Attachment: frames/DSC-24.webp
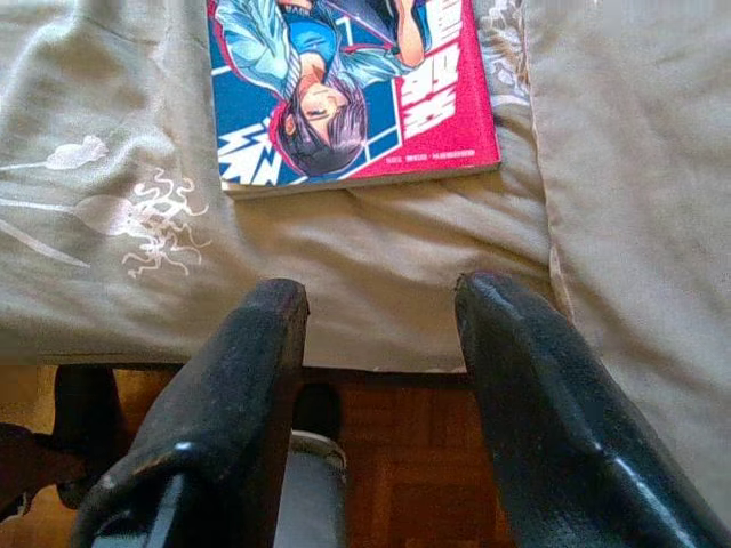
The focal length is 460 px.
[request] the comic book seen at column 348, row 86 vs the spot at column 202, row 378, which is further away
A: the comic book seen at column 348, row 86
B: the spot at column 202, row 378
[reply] A
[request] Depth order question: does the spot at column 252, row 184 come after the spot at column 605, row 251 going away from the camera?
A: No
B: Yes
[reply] B
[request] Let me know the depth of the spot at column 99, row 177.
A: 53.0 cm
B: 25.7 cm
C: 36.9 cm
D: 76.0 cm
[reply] B
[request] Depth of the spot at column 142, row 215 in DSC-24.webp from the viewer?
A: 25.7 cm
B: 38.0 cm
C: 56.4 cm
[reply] A
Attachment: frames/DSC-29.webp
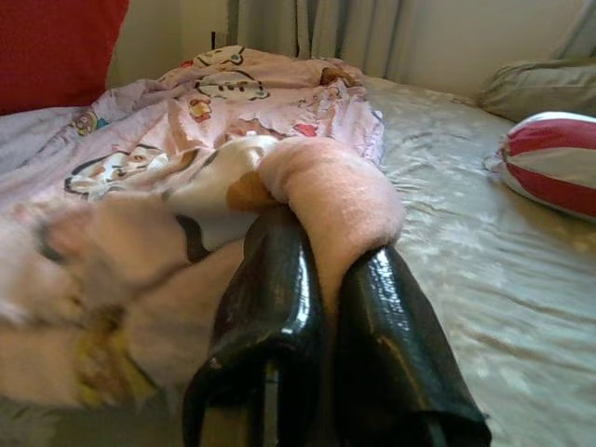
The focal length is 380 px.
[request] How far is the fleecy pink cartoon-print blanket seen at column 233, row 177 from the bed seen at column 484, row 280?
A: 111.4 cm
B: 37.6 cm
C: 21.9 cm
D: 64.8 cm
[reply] D
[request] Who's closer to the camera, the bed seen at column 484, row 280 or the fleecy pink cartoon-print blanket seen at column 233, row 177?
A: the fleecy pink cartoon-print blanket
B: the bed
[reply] A
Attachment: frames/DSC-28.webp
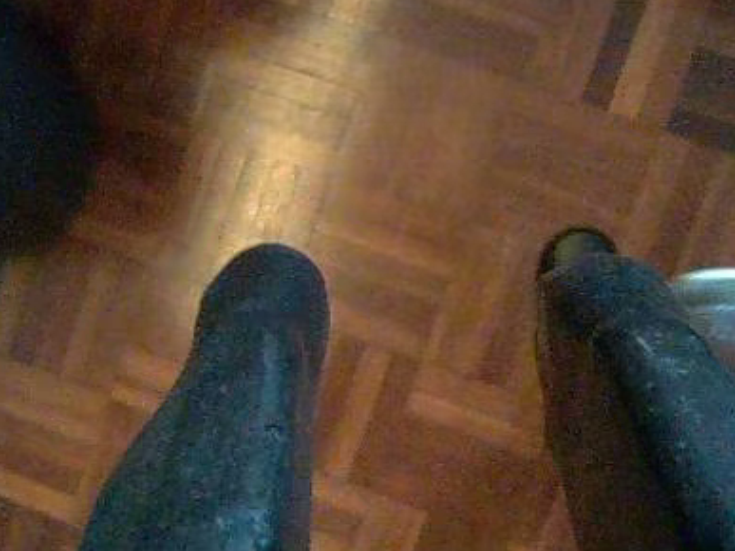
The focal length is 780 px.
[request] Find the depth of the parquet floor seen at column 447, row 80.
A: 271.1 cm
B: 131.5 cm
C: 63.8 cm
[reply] C
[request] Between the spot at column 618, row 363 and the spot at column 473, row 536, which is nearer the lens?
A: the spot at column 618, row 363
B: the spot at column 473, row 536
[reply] A
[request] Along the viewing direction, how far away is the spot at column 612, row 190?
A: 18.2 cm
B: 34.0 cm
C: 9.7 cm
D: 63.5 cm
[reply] D
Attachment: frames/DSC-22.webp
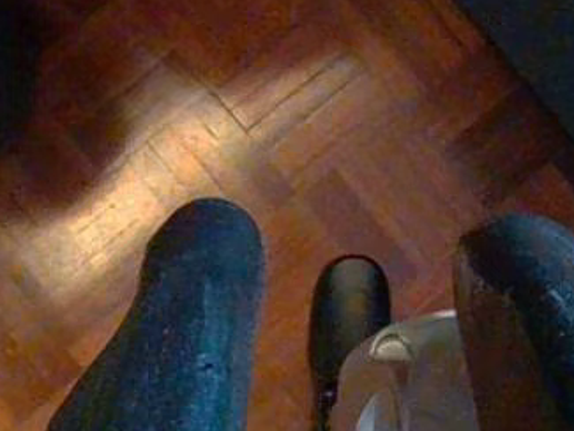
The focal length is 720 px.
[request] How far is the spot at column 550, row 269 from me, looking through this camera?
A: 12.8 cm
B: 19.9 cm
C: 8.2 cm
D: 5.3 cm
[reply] C
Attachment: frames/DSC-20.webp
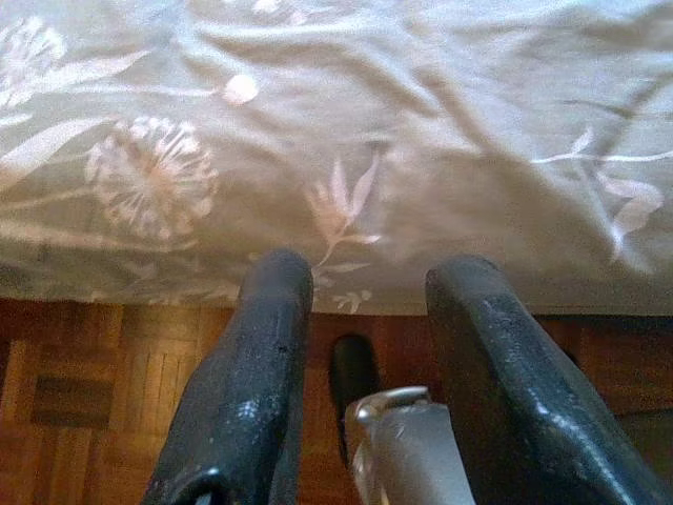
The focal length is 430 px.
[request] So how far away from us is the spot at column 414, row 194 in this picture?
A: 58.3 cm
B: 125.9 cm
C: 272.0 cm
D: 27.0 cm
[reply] D
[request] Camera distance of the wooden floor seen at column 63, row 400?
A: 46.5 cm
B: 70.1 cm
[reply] B
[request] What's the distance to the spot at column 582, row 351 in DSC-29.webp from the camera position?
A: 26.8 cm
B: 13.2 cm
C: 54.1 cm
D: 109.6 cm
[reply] C
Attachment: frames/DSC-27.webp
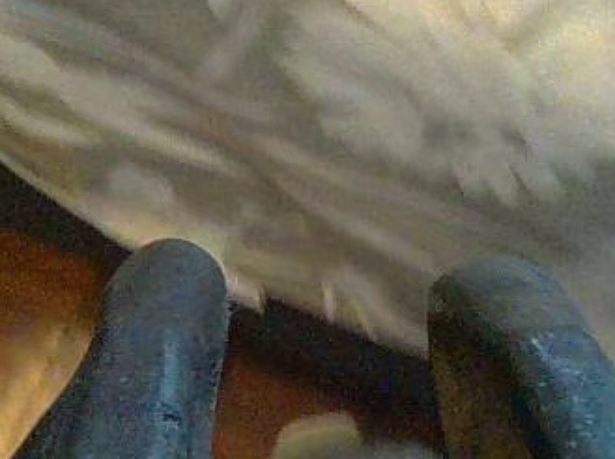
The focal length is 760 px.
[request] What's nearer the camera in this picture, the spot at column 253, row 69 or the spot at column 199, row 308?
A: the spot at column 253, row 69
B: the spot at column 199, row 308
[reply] B
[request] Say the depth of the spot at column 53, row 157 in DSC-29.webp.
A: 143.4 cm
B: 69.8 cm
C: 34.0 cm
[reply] B
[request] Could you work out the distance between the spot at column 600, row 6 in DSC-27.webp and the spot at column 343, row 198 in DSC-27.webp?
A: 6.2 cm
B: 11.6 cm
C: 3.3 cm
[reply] B
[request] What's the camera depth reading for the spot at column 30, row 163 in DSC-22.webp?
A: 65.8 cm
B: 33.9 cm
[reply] A
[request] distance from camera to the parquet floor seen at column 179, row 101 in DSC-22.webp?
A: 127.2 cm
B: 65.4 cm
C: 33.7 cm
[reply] B
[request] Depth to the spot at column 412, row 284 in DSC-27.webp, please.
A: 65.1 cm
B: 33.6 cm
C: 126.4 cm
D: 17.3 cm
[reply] B
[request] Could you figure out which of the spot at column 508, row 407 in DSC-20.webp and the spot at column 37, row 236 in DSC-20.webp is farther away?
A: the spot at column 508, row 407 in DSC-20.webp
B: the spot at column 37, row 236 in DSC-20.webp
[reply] B
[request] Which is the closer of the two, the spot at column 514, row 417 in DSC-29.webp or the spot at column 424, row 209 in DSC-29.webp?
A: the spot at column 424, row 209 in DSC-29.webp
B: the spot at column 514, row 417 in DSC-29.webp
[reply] B
